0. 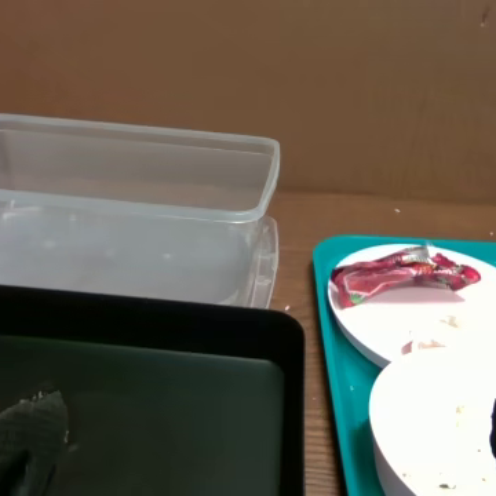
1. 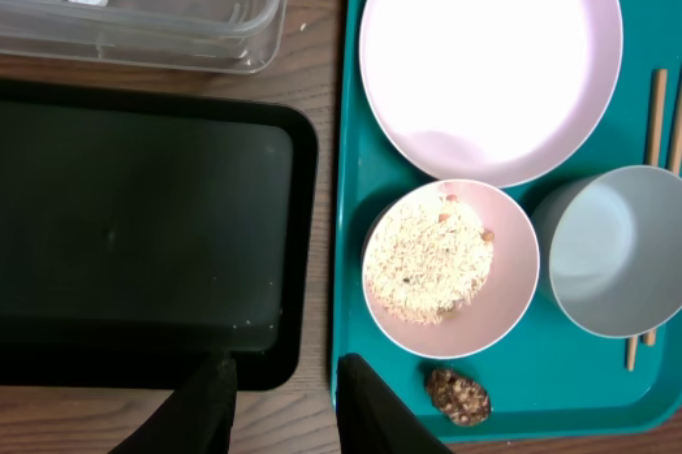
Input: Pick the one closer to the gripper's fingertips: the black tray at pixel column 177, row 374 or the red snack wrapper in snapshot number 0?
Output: black tray
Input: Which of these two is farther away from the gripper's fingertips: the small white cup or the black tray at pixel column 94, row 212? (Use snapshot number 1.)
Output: small white cup
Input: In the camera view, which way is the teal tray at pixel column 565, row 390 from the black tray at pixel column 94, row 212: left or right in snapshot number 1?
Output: right
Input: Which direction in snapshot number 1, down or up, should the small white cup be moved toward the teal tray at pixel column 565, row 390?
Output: down
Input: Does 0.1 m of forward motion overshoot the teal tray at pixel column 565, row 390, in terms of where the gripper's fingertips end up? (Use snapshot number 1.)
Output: No
